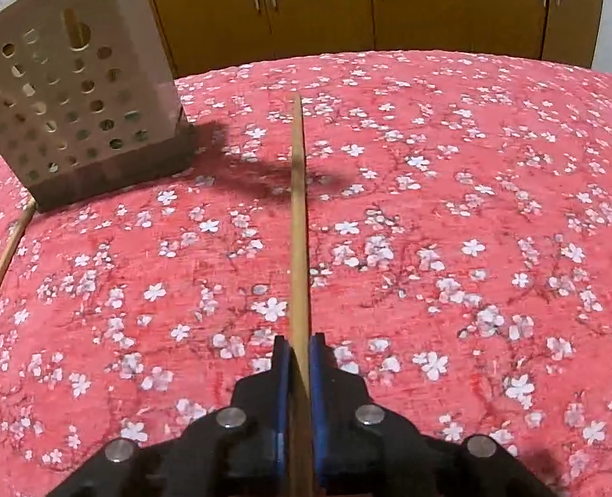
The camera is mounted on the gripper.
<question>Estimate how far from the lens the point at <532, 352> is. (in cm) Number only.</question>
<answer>11.5</answer>
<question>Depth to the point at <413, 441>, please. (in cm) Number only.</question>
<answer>6.2</answer>
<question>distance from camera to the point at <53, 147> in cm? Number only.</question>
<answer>18.1</answer>
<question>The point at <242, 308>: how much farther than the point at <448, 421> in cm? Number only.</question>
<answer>3.9</answer>
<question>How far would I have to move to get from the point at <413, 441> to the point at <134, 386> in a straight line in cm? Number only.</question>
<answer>11.2</answer>
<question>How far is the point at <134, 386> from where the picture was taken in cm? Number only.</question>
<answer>12.6</answer>
